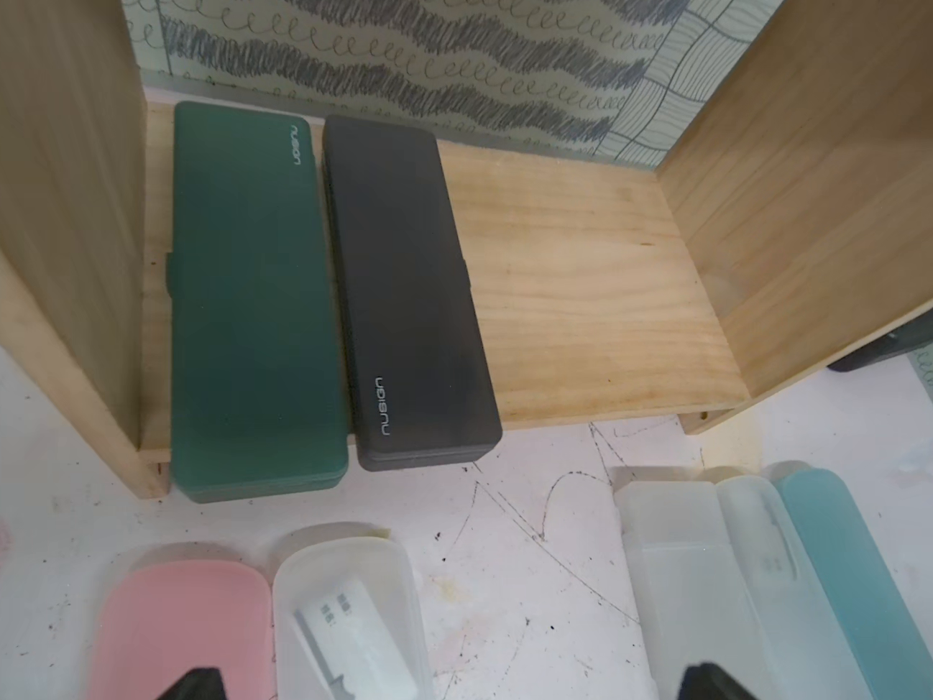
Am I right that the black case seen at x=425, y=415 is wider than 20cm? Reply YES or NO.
NO

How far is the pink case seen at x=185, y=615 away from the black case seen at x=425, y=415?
14.7cm

